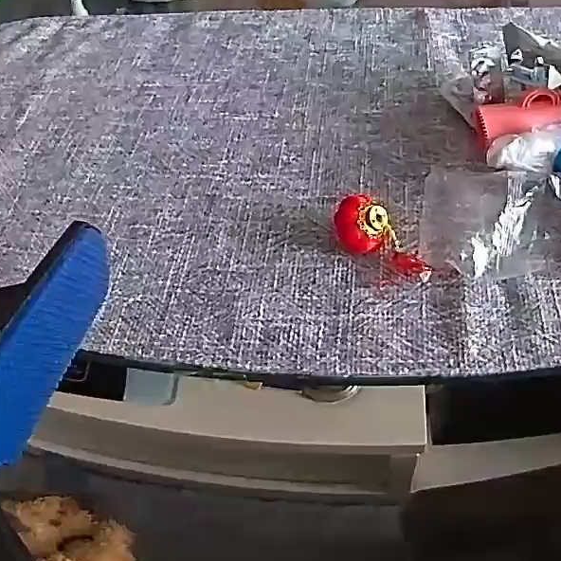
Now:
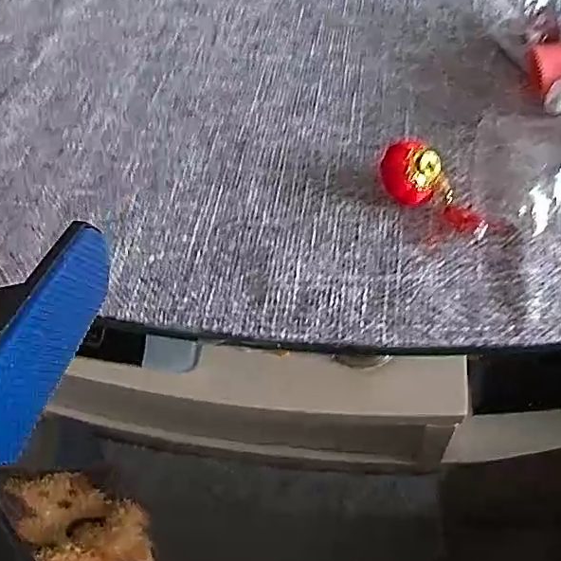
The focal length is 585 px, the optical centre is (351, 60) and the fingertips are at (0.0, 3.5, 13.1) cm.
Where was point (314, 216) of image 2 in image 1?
[276, 263]
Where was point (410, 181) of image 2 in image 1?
[361, 231]
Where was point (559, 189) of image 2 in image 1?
[498, 236]
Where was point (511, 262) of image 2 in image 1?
[453, 302]
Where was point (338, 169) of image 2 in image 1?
[298, 220]
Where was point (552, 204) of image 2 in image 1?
[491, 250]
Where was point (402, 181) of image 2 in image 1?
[354, 231]
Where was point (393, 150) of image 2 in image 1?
[346, 203]
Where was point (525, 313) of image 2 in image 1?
[465, 347]
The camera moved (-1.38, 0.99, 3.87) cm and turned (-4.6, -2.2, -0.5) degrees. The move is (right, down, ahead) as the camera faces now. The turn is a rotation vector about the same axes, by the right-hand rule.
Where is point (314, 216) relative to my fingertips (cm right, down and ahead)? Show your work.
In image 1: (276, 263)
Lens distortion: too large to triangulate
Estimated depth ≈ 31.9 cm
Right of the camera ≈ -2.1 cm
Down from the camera ≈ 8.7 cm
Offset = (right, down, depth) − fingertips = (-2.1, 8.7, 31.9) − (0.0, 3.5, 13.1) = (-2.1, 5.2, 18.8) cm
Is that point where the fingertips would close? no
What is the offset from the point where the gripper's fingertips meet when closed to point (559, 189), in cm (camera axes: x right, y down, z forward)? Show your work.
In image 1: (498, 236)
Lens distortion: too large to triangulate
Estimated depth ≈ 31.9 cm
Right of the camera ≈ 12.1 cm
Down from the camera ≈ 7.5 cm
Offset = (right, down, depth) − fingertips = (12.1, 7.5, 31.9) − (0.0, 3.5, 13.1) = (12.1, 4.0, 18.8) cm
Is that point where the fingertips would close? no
